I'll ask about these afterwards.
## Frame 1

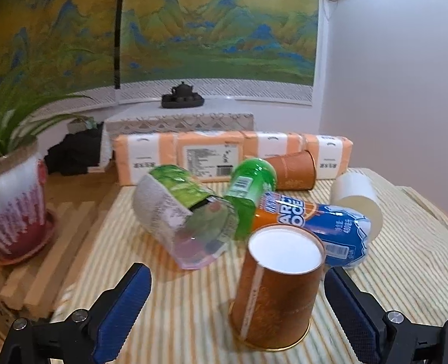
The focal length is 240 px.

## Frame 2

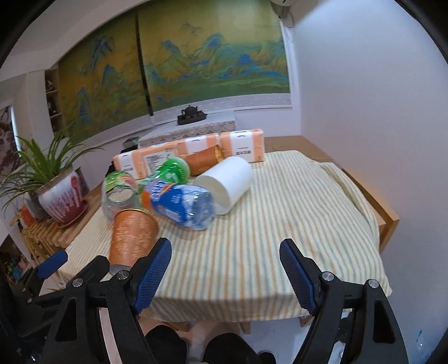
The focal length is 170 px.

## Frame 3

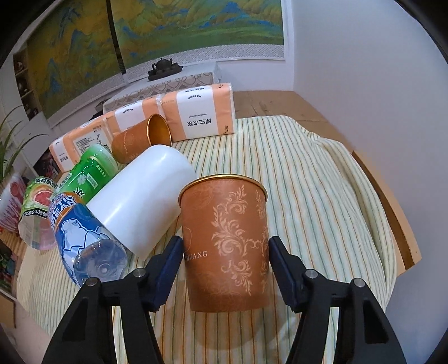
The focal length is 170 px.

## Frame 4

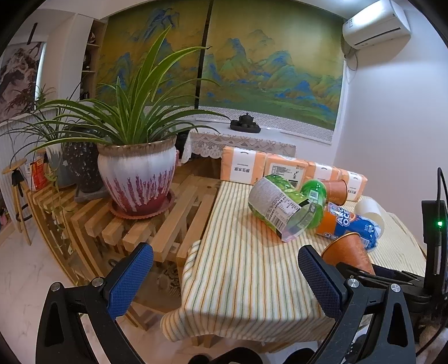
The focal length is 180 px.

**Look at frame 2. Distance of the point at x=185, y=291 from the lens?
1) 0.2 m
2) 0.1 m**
1) 0.2 m

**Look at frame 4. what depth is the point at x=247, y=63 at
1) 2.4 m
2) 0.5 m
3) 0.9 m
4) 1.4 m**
4) 1.4 m

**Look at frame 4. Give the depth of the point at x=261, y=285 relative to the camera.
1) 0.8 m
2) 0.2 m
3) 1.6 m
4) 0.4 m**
2) 0.2 m

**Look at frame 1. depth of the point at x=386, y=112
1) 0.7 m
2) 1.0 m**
2) 1.0 m

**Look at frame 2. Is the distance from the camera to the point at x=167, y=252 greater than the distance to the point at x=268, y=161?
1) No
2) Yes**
1) No

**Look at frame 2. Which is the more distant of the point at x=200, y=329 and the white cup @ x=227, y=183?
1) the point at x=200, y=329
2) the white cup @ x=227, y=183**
1) the point at x=200, y=329

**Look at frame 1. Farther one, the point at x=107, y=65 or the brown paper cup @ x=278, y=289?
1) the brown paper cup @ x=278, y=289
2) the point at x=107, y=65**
2) the point at x=107, y=65

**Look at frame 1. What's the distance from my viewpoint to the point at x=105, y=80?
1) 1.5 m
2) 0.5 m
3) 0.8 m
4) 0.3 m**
1) 1.5 m

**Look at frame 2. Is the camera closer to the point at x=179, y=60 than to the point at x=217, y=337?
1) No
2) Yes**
1) No

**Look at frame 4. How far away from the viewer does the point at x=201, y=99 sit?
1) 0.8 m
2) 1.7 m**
2) 1.7 m

